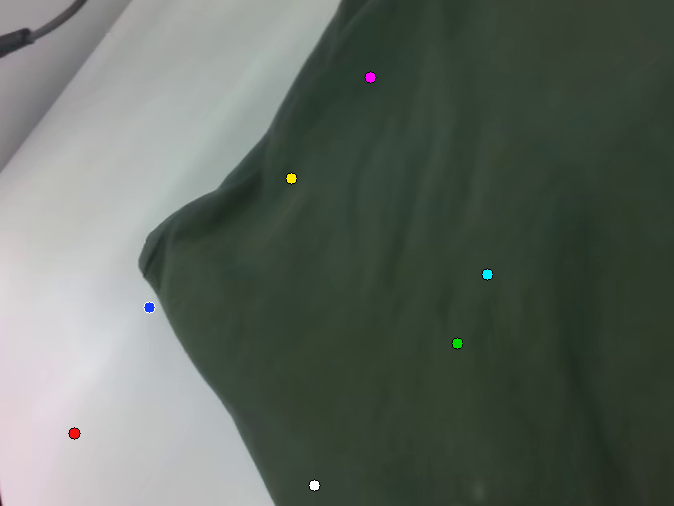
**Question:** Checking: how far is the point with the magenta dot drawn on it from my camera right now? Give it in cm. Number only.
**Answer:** 31.0

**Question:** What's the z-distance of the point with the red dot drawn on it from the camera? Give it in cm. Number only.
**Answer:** 37.3

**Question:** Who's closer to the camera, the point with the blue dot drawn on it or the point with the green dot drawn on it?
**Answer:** point with the green dot drawn on it

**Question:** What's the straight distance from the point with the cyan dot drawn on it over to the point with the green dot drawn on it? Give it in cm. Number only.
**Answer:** 2.5

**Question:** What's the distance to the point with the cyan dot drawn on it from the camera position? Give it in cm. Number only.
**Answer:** 23.1

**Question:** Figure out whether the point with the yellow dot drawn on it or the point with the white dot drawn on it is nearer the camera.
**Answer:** point with the white dot drawn on it

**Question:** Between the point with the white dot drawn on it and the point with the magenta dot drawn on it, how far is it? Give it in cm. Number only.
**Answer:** 17.1

